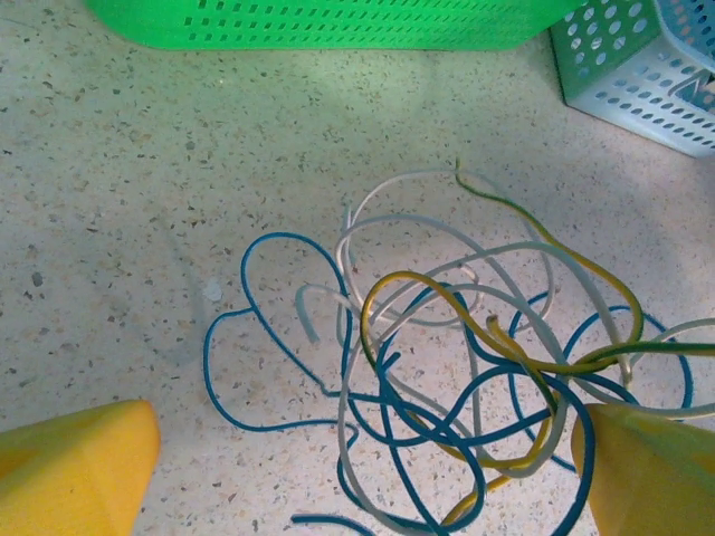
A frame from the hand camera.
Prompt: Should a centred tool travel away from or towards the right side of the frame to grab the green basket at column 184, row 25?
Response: Away from.

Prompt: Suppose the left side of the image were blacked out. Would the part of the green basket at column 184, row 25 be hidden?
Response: Yes.

